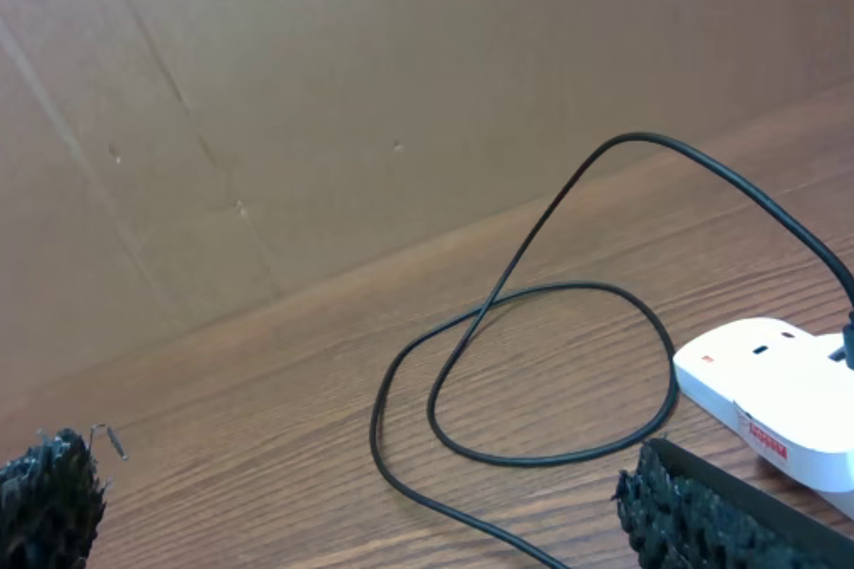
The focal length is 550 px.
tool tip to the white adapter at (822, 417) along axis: 3.8 inches
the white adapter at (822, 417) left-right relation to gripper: right
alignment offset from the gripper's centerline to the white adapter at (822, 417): right 6.9 inches, then down 2.8 inches
